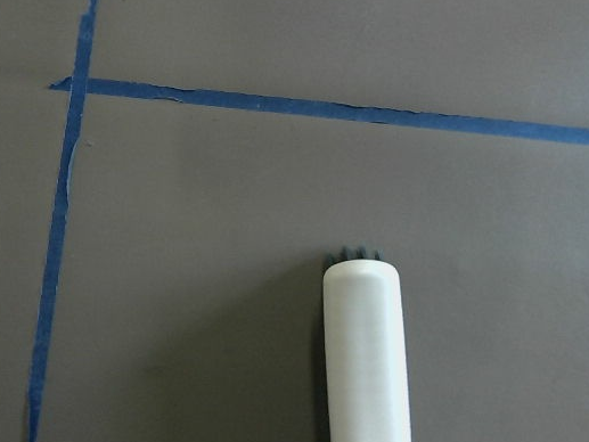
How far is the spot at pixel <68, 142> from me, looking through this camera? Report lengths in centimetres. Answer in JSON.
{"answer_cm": 33.8}
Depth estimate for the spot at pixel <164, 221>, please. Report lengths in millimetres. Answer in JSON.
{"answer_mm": 334}
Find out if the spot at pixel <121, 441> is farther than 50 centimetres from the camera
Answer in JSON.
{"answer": false}
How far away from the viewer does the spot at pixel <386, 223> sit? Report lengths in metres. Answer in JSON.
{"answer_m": 0.325}
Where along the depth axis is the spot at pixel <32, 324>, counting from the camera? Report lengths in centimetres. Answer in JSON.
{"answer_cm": 33.7}
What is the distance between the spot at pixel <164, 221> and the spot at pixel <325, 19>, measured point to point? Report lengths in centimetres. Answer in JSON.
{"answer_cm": 16.3}
